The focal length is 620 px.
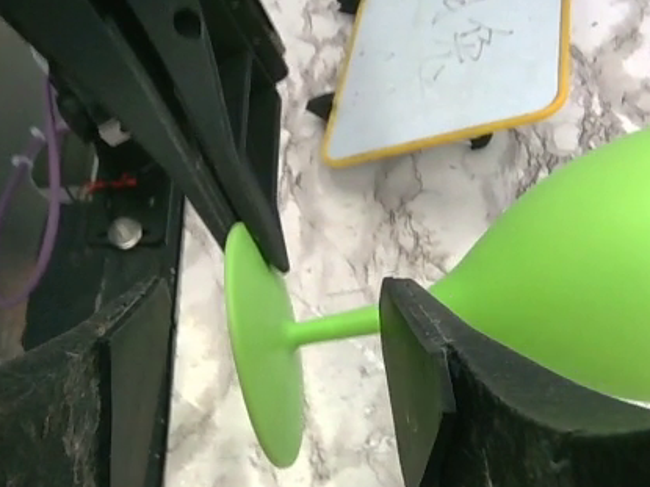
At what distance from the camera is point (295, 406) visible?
0.604 feet

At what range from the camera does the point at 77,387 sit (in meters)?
0.09

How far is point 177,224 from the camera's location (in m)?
0.54

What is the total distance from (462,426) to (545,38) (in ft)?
1.42

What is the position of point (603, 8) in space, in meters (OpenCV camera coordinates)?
(0.296, -0.249, 0.649)

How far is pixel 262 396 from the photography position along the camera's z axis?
0.16 meters

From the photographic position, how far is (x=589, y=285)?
5.88 inches

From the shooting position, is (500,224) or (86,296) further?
(86,296)

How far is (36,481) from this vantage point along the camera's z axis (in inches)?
2.85

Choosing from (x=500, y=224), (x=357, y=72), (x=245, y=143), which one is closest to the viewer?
(x=500, y=224)

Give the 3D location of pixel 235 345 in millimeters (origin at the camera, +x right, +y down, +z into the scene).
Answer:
(-22, 25, 155)

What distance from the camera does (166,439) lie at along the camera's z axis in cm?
45.8

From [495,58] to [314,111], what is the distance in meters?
0.17

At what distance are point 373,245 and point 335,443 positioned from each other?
165 millimetres

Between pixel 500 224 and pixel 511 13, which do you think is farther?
pixel 511 13

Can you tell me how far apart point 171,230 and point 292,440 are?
38.7 cm

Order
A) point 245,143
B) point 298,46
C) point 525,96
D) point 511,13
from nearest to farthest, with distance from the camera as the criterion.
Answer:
point 245,143 < point 525,96 < point 511,13 < point 298,46

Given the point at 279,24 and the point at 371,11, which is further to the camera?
the point at 279,24

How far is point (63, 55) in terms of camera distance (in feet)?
0.56

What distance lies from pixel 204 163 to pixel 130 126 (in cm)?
2.4

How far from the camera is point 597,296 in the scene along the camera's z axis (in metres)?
0.15

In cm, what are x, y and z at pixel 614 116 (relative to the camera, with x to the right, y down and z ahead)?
(27.3, -12.0, 58.2)

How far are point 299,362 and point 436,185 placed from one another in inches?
14.99
